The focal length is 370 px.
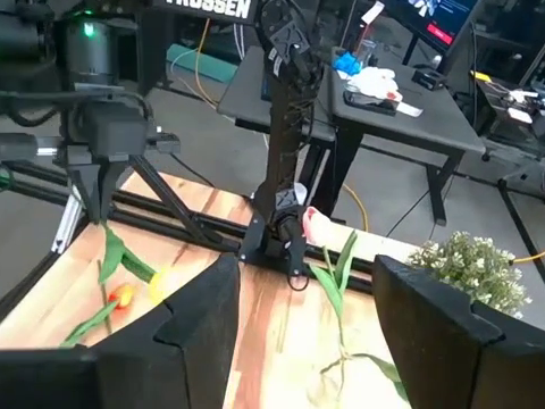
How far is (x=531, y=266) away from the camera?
223.7 cm

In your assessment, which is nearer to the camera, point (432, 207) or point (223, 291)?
point (223, 291)

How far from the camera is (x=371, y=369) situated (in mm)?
608

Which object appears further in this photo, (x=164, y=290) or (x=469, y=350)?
(x=164, y=290)

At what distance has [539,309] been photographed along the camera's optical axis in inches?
77.10

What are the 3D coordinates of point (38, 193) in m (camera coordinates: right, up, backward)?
(-0.468, 0.022, -0.736)

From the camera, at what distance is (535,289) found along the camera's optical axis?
6.818 ft

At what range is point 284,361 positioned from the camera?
588mm

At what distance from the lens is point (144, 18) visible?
260.0 cm

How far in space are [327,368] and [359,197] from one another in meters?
1.936

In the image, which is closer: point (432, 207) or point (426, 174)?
point (432, 207)

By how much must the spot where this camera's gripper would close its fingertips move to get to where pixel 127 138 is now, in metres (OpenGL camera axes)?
(-0.146, 0.081, -0.234)

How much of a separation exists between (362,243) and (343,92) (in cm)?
53.0

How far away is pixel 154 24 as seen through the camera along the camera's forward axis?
9.121 feet

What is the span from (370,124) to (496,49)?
256.2cm

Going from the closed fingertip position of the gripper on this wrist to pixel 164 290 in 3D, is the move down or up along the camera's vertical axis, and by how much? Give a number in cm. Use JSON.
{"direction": "down", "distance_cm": 13.0}

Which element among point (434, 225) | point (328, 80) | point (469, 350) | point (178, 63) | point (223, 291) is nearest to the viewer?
point (469, 350)

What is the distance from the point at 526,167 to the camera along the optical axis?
3.027 metres

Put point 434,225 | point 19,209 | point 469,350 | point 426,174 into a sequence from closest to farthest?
1. point 469,350
2. point 19,209
3. point 434,225
4. point 426,174

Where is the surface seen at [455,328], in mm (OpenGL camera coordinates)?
(33, -22, -65)

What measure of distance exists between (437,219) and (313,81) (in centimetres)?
220.3

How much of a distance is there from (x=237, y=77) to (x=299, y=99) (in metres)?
0.830

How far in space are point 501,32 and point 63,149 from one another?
3492mm

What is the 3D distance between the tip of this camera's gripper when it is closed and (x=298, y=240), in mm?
584

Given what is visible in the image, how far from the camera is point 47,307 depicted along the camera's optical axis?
1.868 feet

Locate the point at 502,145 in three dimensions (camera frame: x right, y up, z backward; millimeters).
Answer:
(1958, 499, -3091)

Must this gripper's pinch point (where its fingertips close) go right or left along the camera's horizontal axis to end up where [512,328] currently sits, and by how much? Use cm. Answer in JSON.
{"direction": "right", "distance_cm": 3.0}
